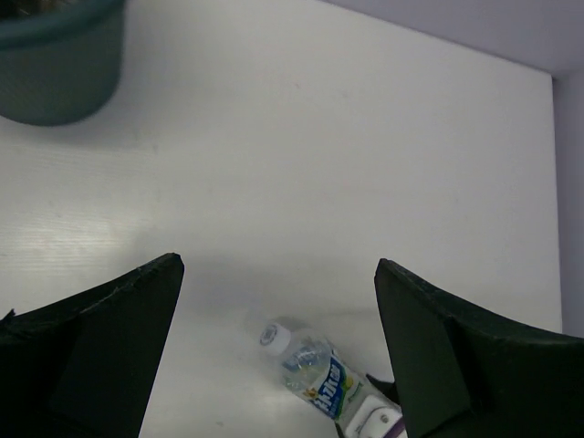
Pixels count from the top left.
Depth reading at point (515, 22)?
60.8 cm.

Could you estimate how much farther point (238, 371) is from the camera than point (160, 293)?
34.0 cm.

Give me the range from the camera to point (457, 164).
64.1 cm.

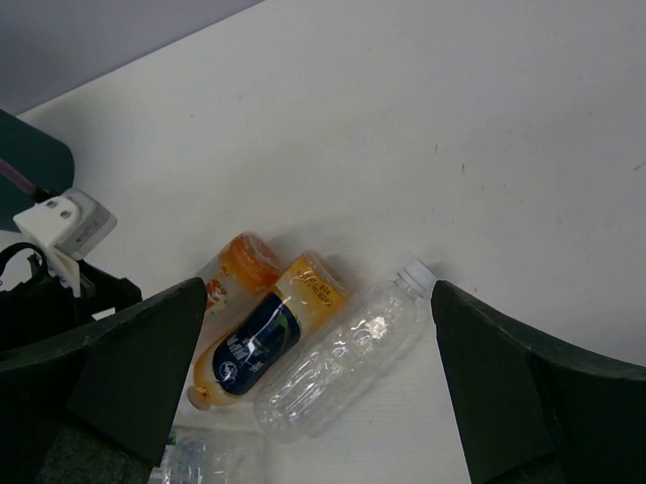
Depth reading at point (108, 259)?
54.8 cm.

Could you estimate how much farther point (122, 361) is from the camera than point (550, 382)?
2.6 cm.

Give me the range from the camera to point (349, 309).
36.0 cm.

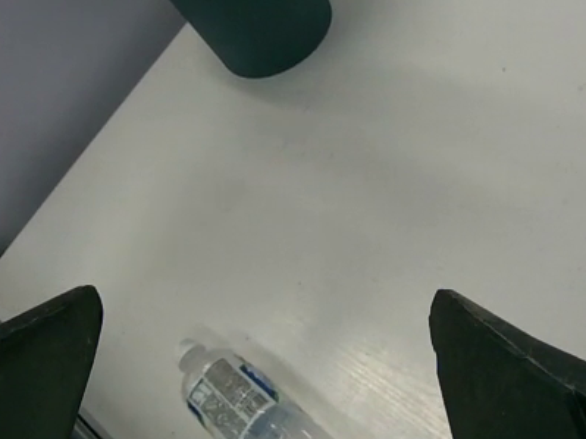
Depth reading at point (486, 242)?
52.5 cm.

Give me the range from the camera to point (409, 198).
57.9 cm.

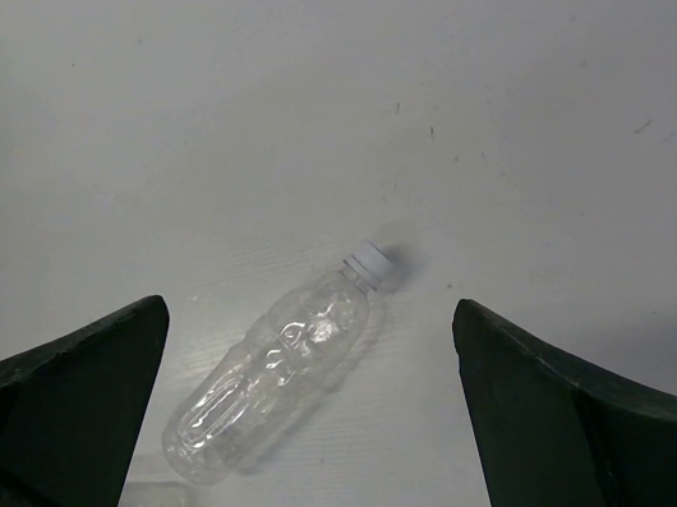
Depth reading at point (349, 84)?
41.3 cm.

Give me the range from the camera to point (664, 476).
5.7 cm.

